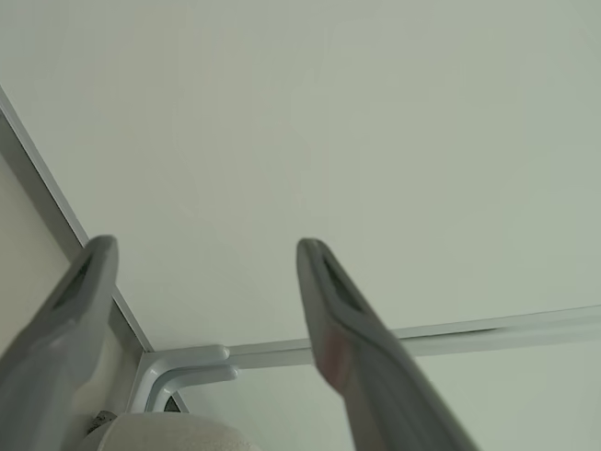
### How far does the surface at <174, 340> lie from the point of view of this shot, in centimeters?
86.7 cm

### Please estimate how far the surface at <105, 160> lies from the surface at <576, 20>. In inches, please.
23.4 in

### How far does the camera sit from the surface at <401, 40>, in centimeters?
55.3 cm

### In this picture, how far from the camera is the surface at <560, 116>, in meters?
0.615 m

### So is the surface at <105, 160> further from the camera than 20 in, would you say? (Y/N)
Y

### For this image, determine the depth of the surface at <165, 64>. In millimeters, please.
551 mm

